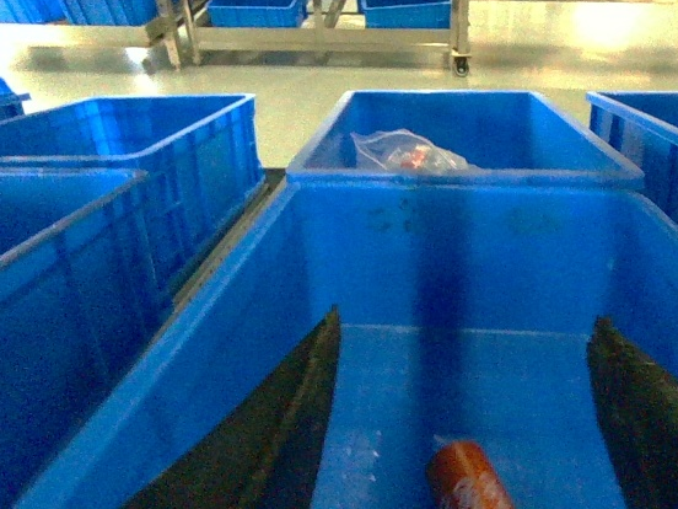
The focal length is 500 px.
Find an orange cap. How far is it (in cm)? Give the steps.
Position in the image: (466, 476)
Endpoints: (428, 475), (498, 475)
Span in the image = 498 - 428 = 70 px
Physical span ≈ 4.7 cm
Distance = focal length · physical span / span in the image = 500 · 4.7 / 70 = 33.6 cm
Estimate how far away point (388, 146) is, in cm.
70.8
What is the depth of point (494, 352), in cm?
47.9
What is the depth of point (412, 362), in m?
0.467
